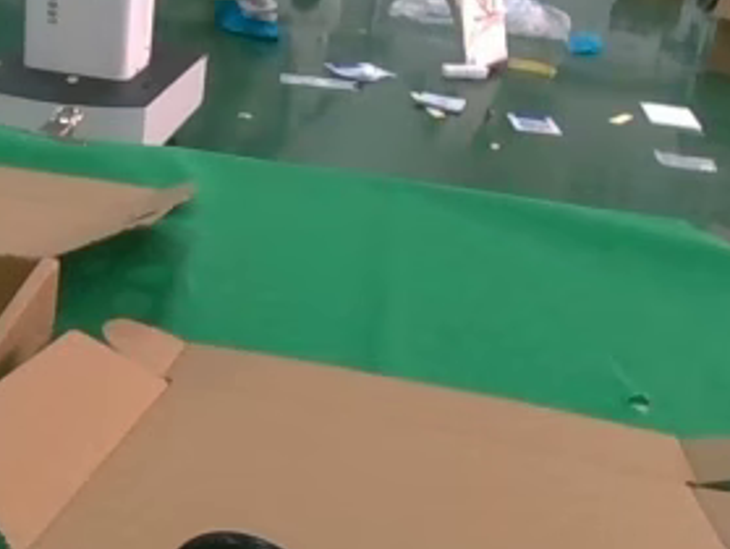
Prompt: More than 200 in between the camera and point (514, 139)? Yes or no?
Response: No.

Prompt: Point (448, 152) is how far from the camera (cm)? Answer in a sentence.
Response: Point (448, 152) is at a depth of 335.0 cm.

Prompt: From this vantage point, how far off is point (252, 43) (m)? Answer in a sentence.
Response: Along the camera's viewing axis, point (252, 43) is 4.243 m out.

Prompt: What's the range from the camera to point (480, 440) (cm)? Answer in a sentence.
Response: Seen from the camera, point (480, 440) lies at a depth of 44.9 cm.

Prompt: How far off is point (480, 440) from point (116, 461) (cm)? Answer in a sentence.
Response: Taking depth into account, point (116, 461) and point (480, 440) are 15.7 cm apart.

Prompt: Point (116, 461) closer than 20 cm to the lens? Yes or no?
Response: No.

